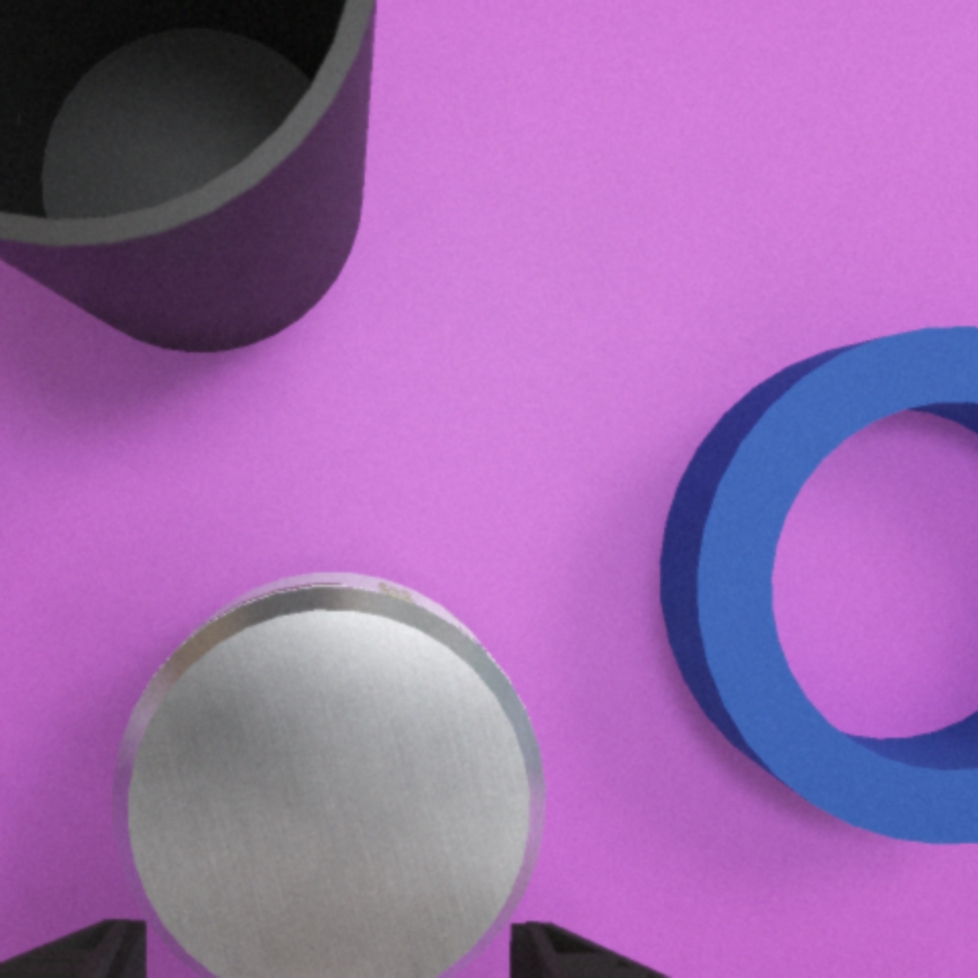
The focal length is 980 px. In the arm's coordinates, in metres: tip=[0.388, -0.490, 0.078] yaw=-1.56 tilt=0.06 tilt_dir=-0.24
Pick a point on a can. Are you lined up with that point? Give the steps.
Can: at (329, 787)
Where the gripper would land: (332, 835)
Gap right in the picture ≈ -0.001 m
Gap up in the picture ≈ 0.009 m
Picture right, in the arm's axes = (cos(yaw), sin(yaw)) = (cos(-1.56), sin(-1.56)) = (0.011, -1.000)
Picture up, in the arm's axes = (-sin(yaw), cos(yaw)) = (1.000, 0.011)
Move = gap right × picture right + gap up × picture up = -0.001 × (0.011, -1.000) + 0.009 × (1.000, 0.011) = (0.009, 0.001) m
Target = tip + move = (0.388, -0.490) + (0.009, 0.001) = (0.397, -0.489) m
Length of the move = √(0.009² + 0.001²) = 0.009 m
Lined up (within 0.02 m)? 0.009 < 0.02, so yes
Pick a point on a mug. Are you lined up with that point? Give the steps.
Mug: at (109, 141)
Where the gripper would land: (332, 835)
Gap right in the picture ≈ -0.050 m
Gap up in the picture ≈ 0.142 m
Picture right, in the arm's axes = (cos(yaw), sin(yaw)) = (cos(-1.56), sin(-1.56)) = (0.011, -1.000)
Picture up, in the arm's axes = (-sin(yaw), cos(yaw)) = (1.000, 0.011)
Move = gap right × picture right + gap up × picture up = -0.050 × (0.011, -1.000) + 0.142 × (1.000, 0.011) = (0.141, 0.052) m
Target = tip + move = (0.388, -0.490) + (0.141, 0.052) = (0.529, -0.438) m
Length of the move = √(0.141² + 0.052²) = 0.150 m
Lined up (within 0.02 m)? 0.150 ≥ 0.02, so no
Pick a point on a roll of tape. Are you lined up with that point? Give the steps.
Roll of tape: at (734, 569)
Where the gripper would land: (332, 835)
Gap right in the picture ≈ 0.082 m
Gap up in the picture ≈ 0.050 m
Picture right, in the arm's axes = (cos(yaw), sin(yaw)) = (cos(-1.56), sin(-1.56)) = (0.011, -1.000)
Picture up, in the arm's axes = (-sin(yaw), cos(yaw)) = (1.000, 0.011)
Move = gap right × picture right + gap up × picture up = 0.082 × (0.011, -1.000) + 0.050 × (1.000, 0.011) = (0.051, -0.081) m
Target = tip + move = (0.388, -0.490) + (0.051, -0.081) = (0.439, -0.571) m
Length of the move = √(0.051² + (-0.081)²) = 0.096 m
Lined up (within 0.02 m)? 0.096 ≥ 0.02, so no
